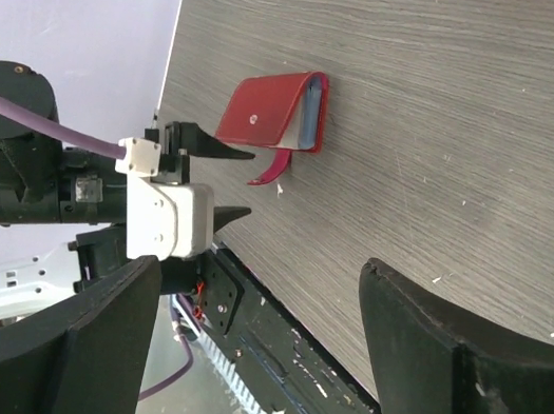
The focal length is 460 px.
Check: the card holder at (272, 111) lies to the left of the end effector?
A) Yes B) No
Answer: B
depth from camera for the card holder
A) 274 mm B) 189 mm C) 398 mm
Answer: C
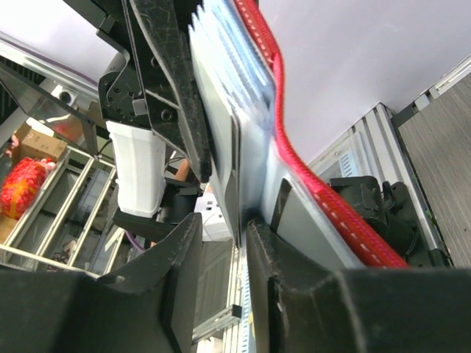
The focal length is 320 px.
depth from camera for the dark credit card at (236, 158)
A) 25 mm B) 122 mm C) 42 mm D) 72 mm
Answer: B
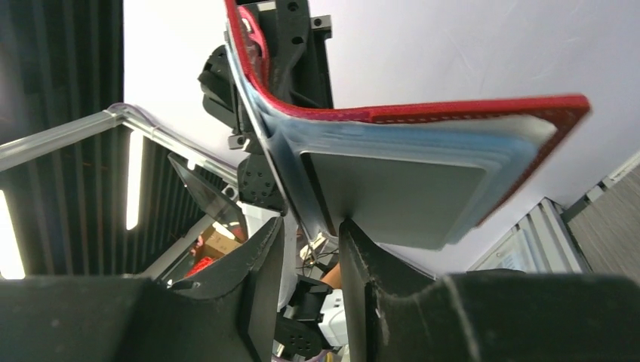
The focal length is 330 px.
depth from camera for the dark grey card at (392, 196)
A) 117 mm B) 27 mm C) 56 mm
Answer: A
